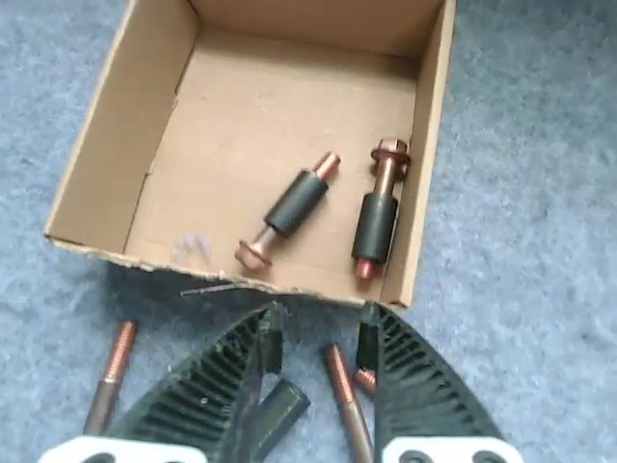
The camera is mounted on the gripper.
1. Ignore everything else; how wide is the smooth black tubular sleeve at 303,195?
1.6 centimetres
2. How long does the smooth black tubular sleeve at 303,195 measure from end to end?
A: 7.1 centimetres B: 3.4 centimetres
B
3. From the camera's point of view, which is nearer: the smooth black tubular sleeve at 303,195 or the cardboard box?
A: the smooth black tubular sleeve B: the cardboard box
A
